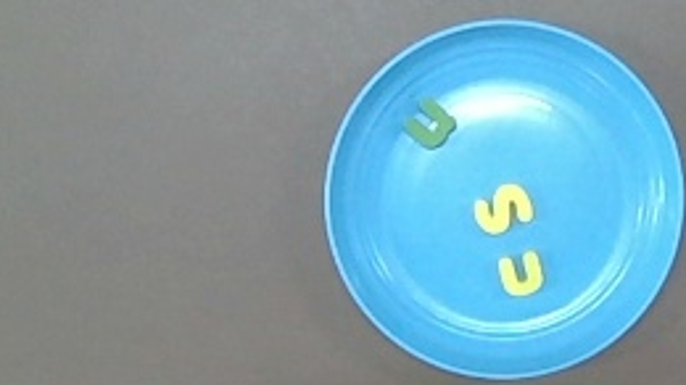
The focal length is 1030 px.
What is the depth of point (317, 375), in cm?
60.0
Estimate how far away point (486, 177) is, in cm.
57.7
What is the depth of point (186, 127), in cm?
58.0
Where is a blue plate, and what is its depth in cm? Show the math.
Location: (505, 180)
Endpoints: (325, 200), (682, 200)
Size in the image = 682 - 325 = 357 px
Physical size ≈ 19.6 cm
Depth = focal length · physical size / size in the image = 1030 · 19.6 / 357 = 56.5 cm
